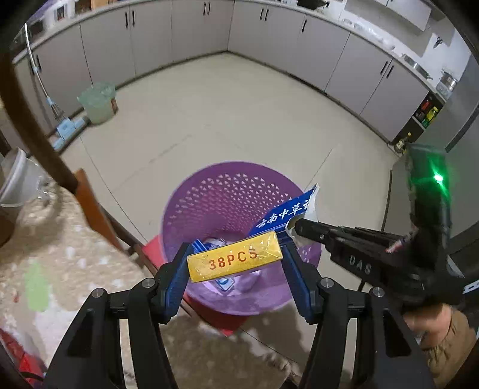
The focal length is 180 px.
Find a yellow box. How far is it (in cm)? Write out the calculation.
Location: (234, 261)
Edge pixels: (229, 244), (238, 273)
Size in the image = sqrt((238 - 229)**2 + (273 - 244)**2) = 30 px
Real size ~ 1.7 cm
Depth = focal length * real size / size in the image = 180 * 1.7 / 30 = 10.2 cm
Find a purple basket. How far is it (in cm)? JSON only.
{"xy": [227, 192], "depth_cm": 32.8}
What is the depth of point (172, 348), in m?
0.13
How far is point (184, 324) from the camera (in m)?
0.14
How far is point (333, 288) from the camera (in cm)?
6.8
